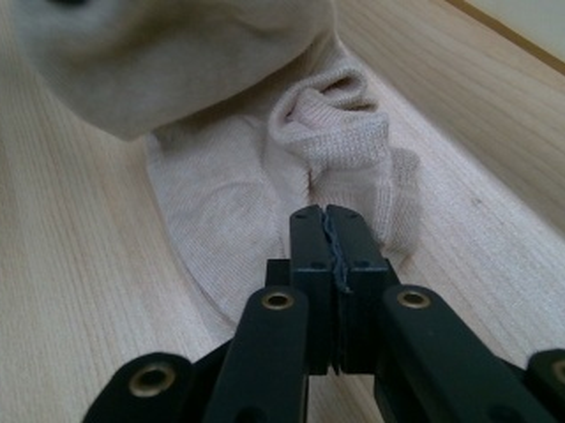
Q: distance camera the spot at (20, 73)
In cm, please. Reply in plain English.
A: Approximately 20.0 cm.
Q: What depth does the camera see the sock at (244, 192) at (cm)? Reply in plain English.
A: Close to 11.6 cm.
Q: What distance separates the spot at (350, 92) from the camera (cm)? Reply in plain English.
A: Roughly 12.3 cm.
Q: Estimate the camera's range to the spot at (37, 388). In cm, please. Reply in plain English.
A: Close to 12.0 cm.
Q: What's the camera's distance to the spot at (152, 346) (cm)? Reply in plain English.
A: It's roughly 11.6 cm from the lens.
